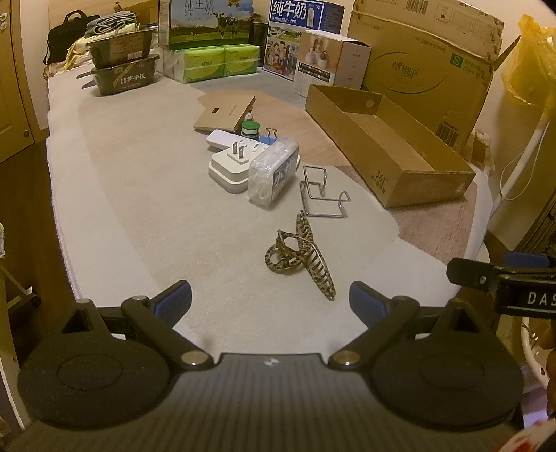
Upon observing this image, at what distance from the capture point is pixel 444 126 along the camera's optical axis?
49.3 cm

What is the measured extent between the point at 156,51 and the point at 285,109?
479 mm

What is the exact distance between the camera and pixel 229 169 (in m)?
0.32

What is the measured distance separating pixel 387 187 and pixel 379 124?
31.9 centimetres

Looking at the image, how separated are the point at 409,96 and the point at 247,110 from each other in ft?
1.38

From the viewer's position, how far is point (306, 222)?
294 mm

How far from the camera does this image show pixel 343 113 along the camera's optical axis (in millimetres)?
408

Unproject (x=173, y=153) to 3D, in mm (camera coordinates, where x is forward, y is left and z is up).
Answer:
(377, 154, 104)

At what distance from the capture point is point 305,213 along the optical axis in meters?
0.32

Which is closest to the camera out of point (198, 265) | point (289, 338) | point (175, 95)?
point (289, 338)

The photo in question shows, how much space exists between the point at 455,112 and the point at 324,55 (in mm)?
341

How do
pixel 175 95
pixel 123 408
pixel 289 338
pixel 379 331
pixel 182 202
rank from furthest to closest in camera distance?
pixel 175 95, pixel 182 202, pixel 289 338, pixel 379 331, pixel 123 408

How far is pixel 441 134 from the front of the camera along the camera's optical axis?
20.05 inches

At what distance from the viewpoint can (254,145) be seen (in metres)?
0.38

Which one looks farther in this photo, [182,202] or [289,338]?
[182,202]

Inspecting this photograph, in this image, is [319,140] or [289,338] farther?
[319,140]

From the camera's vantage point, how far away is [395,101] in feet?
1.85

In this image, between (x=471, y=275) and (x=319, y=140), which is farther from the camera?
(x=319, y=140)

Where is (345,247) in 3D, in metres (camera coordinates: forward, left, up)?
(0.290, -0.085, -0.031)

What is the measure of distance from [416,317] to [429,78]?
2.043 feet

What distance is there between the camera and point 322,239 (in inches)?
11.55

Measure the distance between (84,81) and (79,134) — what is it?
503 mm

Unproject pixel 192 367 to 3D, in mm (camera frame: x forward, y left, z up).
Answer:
(56, 20, -37)
